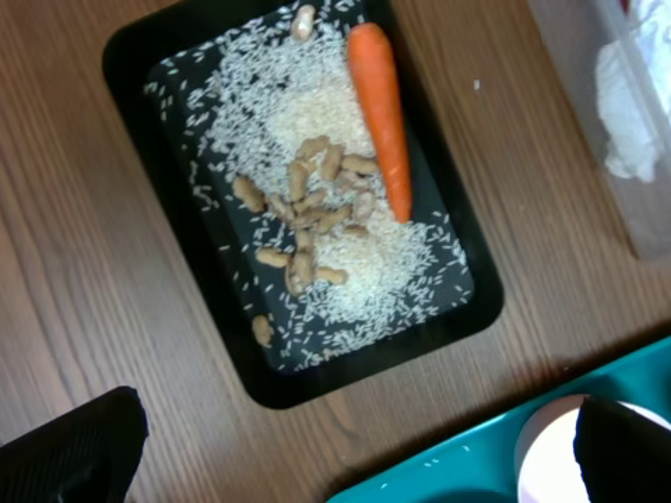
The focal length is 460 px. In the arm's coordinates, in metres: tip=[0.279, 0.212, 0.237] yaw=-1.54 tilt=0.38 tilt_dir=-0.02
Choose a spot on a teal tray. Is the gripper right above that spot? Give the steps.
Teal tray: pixel (459, 472)
Going straight down, the gripper lands at: (353, 275)
Offset right in the image ~ 0.084 m
Offset up in the image ~ -0.153 m
Image right, in the arm's axes = (cos(yaw), sin(yaw)) = (cos(-1.54), sin(-1.54)) = (0.031, -1.000)
Image up, in the arm's axes = (-sin(yaw), cos(yaw)) = (1.000, 0.031)
Move = offset right * image right + offset up * image up = 0.084 * (0.031, -1.000) + (-0.153) * (1.000, 0.031) = (-0.150, -0.089) m
Target = tip + move = (0.279, 0.212) + (-0.150, -0.089) = (0.129, 0.123) m
Length of the move = sqrt((-0.150)**2 + (-0.089)**2) = 0.174 m
Lined up (within 0.02 m)? 0.174 >= 0.02, so no
